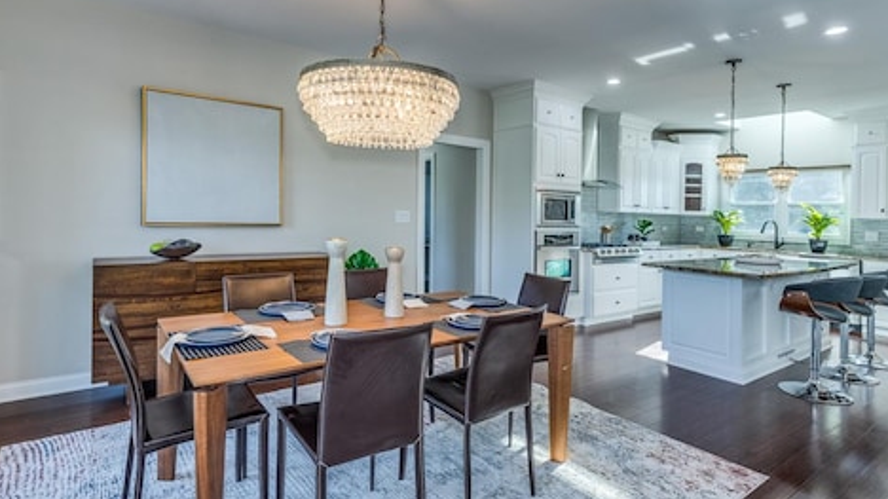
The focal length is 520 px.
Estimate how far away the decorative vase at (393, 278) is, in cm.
258.8
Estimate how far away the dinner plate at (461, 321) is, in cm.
245.1
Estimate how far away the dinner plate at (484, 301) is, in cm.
291.1
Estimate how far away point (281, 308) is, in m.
2.711
